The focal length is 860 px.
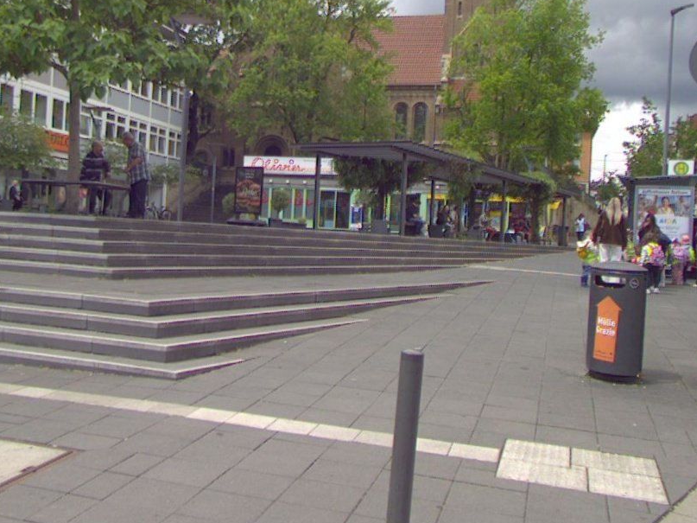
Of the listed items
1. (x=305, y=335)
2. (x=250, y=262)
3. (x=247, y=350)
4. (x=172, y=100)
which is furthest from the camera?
(x=172, y=100)

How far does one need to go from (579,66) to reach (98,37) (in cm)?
4996

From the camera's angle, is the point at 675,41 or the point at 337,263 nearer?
the point at 337,263

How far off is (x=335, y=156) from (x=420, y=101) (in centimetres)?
5245

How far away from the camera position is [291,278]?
12.5m

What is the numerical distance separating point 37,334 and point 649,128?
3082 centimetres

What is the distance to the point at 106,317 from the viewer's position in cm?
803

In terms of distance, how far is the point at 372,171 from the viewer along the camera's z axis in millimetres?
29254

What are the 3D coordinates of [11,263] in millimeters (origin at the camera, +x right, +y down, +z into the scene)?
(-4429, 36, 10768)

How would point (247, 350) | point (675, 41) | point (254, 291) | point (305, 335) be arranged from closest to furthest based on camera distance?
point (247, 350)
point (305, 335)
point (254, 291)
point (675, 41)

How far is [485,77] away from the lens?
55.9m

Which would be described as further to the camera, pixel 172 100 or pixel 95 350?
pixel 172 100

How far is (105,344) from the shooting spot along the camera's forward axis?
7.66 metres

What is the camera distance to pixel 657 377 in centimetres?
848

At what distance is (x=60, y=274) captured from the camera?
10.2 meters

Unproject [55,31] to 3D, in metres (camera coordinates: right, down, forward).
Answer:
(-3.94, -2.98, 11.02)

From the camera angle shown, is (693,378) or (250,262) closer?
(693,378)

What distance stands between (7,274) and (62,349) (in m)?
2.70

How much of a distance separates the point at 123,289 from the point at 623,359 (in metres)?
4.89

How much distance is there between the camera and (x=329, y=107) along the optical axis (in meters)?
61.1

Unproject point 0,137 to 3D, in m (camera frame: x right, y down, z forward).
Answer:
(-16.99, -5.77, 39.65)

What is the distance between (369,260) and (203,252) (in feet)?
19.1

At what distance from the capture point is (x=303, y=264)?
1480 cm
